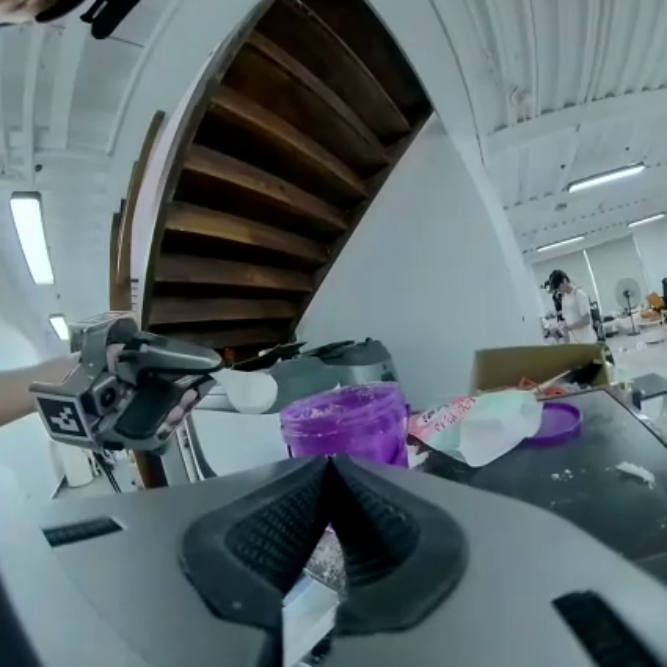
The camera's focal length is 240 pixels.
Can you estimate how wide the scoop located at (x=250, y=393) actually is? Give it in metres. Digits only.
0.050
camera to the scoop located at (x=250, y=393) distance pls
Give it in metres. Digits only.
0.205
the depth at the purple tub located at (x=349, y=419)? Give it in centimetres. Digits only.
23.8
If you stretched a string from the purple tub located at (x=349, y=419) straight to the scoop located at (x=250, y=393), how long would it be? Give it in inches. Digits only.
4.1
